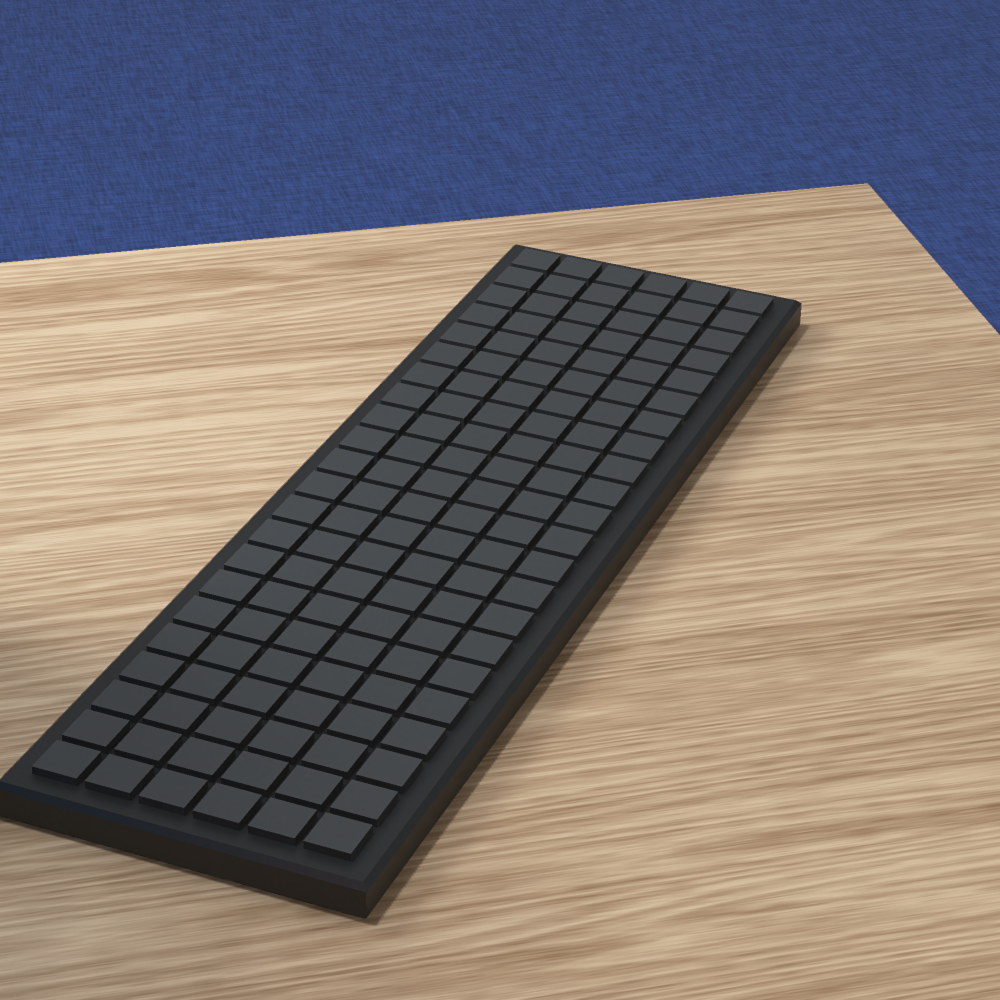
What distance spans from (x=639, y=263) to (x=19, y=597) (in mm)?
363

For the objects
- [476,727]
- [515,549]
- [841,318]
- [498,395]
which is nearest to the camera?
[476,727]

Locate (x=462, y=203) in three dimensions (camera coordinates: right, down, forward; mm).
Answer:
(-38, -301, 3064)

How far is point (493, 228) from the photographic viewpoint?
134.0 centimetres

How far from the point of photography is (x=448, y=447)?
3.720ft

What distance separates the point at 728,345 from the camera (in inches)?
47.66

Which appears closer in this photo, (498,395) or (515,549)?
(515,549)

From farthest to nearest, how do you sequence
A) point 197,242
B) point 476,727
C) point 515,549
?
1. point 197,242
2. point 515,549
3. point 476,727

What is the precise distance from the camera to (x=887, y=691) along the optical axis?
3.376 feet

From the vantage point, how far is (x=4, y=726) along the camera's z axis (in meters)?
1.000

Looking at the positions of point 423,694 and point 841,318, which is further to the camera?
point 841,318

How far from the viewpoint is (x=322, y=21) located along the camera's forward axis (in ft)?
11.432

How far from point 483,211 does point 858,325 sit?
1804 mm

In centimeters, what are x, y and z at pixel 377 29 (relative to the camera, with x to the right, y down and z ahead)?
(-14.1, -54.1, 346.7)

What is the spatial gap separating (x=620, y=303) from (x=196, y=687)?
327 mm

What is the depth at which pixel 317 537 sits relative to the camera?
42.34 inches

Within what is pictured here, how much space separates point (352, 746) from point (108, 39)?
8.403 feet

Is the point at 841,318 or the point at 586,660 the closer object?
the point at 586,660

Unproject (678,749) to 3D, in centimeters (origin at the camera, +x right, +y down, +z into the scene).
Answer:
(5.9, 8.3, 99.7)

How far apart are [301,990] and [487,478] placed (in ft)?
0.917

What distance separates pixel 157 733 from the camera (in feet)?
3.178

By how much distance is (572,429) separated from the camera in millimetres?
1154

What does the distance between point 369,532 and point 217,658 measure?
100 mm
